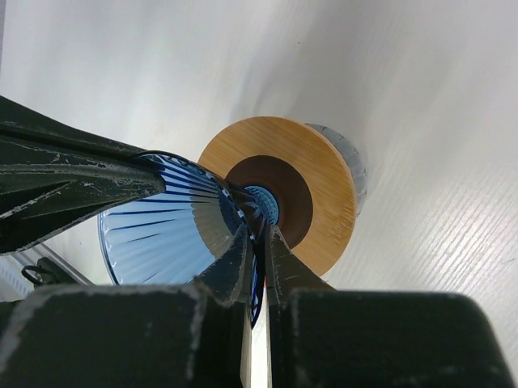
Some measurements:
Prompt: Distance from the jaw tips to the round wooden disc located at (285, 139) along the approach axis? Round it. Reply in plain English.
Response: Depth-wise, along the approach, the round wooden disc located at (285, 139) lies in front of the fingers by 3 inches.

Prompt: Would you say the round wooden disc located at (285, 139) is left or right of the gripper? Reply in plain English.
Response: Horizontally, the round wooden disc located at (285, 139) is offset from the gripper to the right.

